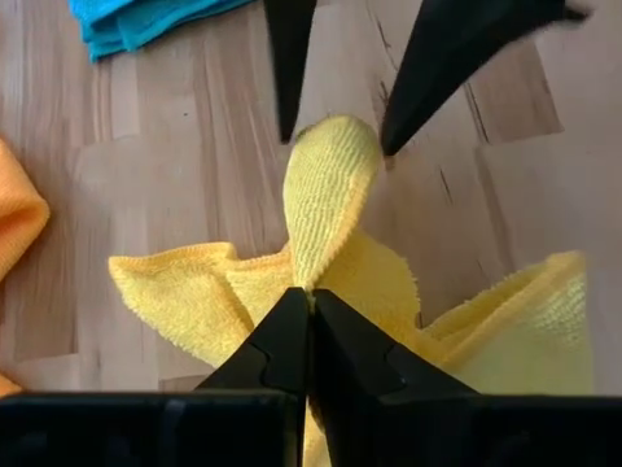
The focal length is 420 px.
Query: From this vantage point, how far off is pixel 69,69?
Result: Approx. 0.251 m.
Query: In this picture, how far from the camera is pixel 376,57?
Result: Approx. 0.236 m.
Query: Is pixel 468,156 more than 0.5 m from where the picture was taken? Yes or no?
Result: No.
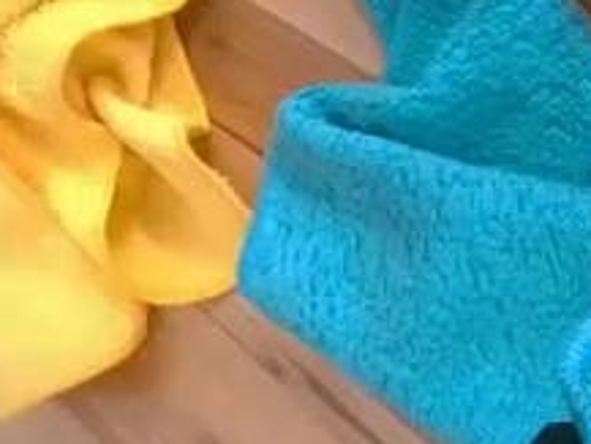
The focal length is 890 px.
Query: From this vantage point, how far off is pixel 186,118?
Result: Approx. 0.322 m.
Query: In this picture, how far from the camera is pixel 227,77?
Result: Approx. 0.321 m.
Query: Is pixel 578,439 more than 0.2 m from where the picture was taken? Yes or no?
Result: No.
